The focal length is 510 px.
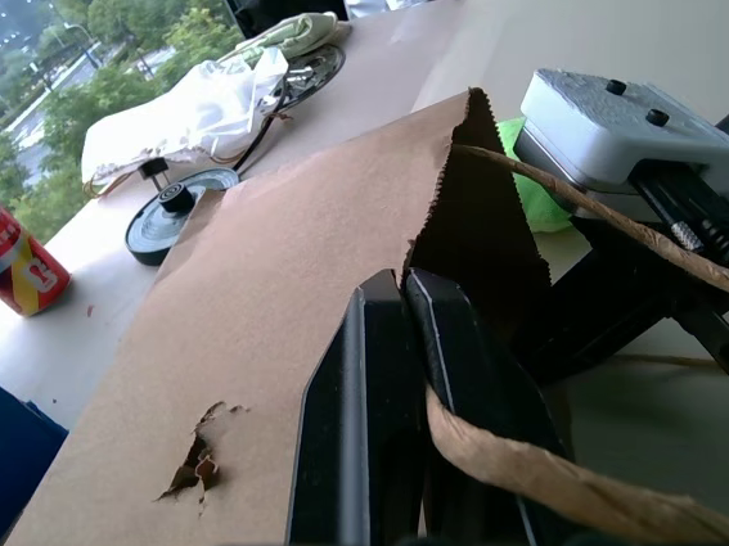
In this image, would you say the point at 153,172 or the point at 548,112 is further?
the point at 153,172

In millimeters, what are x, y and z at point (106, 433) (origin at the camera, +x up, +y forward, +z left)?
(-50, 156, 80)

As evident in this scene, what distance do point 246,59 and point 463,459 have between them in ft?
2.168

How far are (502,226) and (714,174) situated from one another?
55 millimetres

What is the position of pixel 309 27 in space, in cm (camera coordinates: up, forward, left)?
(30.1, 60.9, 6.7)

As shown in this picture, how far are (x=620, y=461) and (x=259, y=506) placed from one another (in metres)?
0.134

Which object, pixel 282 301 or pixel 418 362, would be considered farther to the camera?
pixel 282 301

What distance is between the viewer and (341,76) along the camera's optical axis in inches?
21.70

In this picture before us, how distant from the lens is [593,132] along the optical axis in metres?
0.118

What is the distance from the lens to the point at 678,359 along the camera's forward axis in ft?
0.633

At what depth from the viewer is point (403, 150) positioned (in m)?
0.151

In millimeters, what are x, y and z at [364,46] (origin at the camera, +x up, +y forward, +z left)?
(271, 597, -1)

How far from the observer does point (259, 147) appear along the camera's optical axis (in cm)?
49.9

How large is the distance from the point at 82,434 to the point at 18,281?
0.316 metres

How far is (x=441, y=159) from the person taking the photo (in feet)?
0.439

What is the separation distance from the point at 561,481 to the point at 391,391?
0.076 feet

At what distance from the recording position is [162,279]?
236 millimetres

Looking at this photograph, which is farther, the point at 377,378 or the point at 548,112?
the point at 548,112

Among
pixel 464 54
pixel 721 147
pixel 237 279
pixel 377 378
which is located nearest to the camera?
pixel 377 378

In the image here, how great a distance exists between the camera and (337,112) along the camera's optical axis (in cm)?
49.3

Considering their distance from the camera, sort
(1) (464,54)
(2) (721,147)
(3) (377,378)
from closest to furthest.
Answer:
1. (3) (377,378)
2. (2) (721,147)
3. (1) (464,54)

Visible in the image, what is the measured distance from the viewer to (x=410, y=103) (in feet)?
1.461

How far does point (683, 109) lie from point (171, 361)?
0.551 ft
